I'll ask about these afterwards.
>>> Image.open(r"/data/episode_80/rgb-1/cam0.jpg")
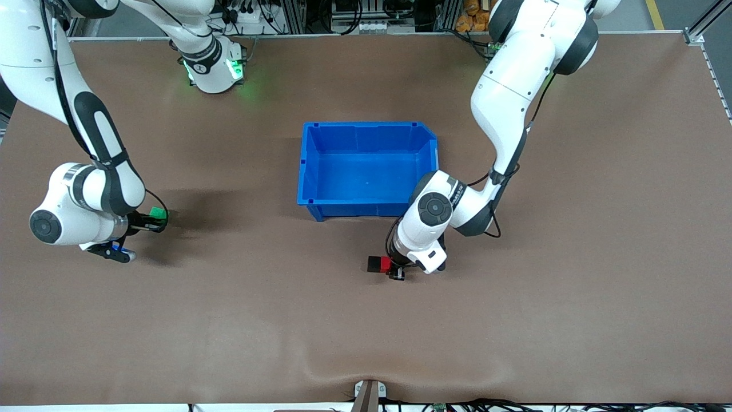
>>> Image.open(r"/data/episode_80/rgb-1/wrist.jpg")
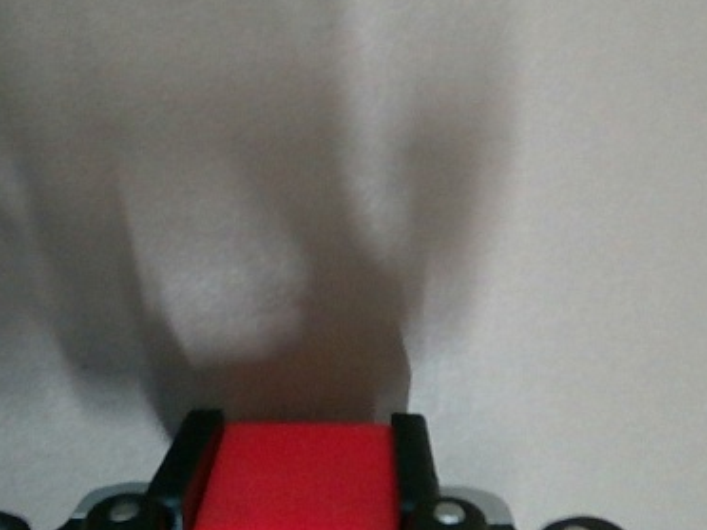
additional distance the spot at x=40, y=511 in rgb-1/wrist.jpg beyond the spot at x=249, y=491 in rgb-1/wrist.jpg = 1.3 in
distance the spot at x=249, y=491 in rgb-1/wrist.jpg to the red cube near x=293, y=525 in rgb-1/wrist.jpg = 0.4 in
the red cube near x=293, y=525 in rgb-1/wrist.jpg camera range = 4.8 in
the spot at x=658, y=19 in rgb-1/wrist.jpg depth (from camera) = 5.2 in
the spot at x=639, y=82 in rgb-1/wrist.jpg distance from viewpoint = 5.4 in
